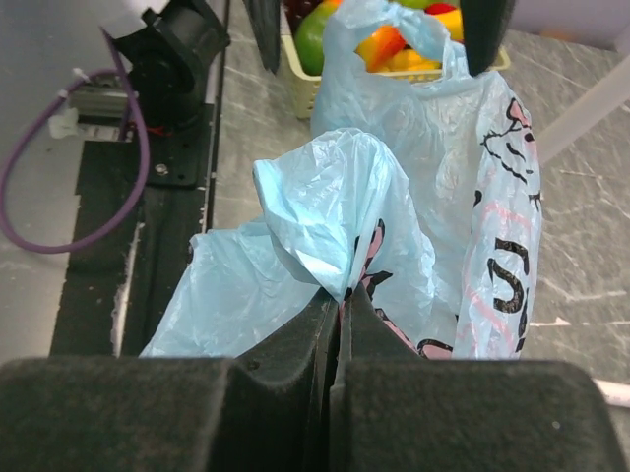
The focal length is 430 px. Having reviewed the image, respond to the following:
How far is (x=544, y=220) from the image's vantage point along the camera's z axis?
55.4 centimetres

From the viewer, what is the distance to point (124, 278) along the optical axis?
0.429m

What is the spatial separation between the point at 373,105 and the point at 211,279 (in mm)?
115

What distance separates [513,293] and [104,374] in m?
0.172

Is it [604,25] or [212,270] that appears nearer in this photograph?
[212,270]

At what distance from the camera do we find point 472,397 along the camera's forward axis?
0.101ft

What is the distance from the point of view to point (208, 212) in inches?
18.66

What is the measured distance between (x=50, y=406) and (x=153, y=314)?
417 millimetres

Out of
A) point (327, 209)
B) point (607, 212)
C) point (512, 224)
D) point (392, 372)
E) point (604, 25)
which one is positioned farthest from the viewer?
point (604, 25)

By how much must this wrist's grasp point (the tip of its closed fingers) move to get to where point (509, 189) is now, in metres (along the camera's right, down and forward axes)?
(0.080, -0.040, 0.042)

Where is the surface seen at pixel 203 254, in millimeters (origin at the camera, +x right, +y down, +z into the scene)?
(-54, 9, 215)

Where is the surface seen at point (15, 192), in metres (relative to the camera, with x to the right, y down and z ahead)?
(-0.290, -0.043, 0.444)

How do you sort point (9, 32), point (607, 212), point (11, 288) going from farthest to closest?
point (607, 212) > point (9, 32) > point (11, 288)

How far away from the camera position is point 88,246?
43.4 cm

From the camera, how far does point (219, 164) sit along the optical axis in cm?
49.9

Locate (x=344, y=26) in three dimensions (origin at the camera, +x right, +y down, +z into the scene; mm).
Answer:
(14, -98, 197)

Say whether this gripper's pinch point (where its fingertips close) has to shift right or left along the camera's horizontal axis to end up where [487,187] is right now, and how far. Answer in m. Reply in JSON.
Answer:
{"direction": "right", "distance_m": 0.069}

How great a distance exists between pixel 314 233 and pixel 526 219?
0.117 meters

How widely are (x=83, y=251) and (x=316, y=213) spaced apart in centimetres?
37.7

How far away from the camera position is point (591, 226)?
0.566 metres

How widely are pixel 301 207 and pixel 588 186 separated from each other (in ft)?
2.051

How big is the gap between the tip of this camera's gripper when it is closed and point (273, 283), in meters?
0.062

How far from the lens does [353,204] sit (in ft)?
0.427

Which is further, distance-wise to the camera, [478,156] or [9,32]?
[9,32]

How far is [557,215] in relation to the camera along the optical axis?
0.562 m

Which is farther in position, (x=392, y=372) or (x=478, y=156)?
(x=478, y=156)

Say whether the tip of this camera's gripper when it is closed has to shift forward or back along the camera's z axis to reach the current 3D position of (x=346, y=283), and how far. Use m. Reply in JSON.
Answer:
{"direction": "back", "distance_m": 0.027}
